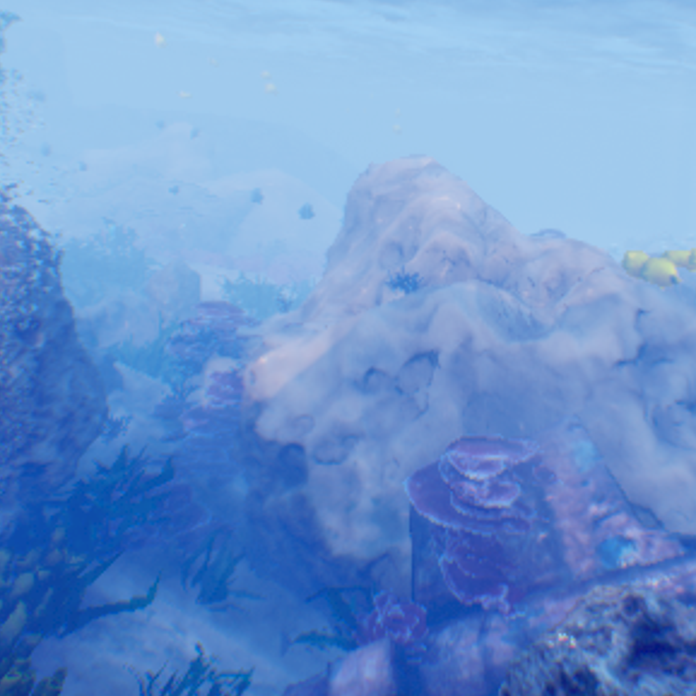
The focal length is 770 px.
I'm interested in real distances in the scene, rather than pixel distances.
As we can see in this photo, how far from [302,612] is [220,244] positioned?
25309 millimetres

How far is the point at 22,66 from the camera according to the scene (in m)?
51.1

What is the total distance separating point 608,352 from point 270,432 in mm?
5111

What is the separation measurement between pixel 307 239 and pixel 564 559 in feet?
99.3

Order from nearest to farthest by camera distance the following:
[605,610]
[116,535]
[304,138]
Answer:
[605,610] → [116,535] → [304,138]

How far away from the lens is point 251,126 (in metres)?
49.6

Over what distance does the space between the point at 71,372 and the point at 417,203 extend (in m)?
7.98

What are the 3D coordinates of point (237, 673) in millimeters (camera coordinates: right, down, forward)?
(-1160, 3558, 9945)

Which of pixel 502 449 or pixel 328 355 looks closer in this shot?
pixel 502 449

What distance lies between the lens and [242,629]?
11.4 m

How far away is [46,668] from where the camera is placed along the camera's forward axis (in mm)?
8959

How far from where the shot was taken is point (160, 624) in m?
10.6

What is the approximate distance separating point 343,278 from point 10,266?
774 cm

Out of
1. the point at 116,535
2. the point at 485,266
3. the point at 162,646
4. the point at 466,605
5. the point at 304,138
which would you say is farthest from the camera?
the point at 304,138

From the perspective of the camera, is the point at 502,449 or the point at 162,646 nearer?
the point at 502,449

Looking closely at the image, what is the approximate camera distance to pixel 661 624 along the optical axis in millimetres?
6238

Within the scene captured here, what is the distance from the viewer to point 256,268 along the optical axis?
30.9m

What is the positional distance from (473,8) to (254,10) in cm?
1441

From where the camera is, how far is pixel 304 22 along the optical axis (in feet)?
145

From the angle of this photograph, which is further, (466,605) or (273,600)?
(273,600)

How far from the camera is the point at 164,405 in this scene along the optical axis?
14.8 metres

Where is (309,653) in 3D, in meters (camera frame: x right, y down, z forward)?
(-0.41, 3.98, 11.62)

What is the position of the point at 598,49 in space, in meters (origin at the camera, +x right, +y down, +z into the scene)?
(14.54, -17.31, 41.05)
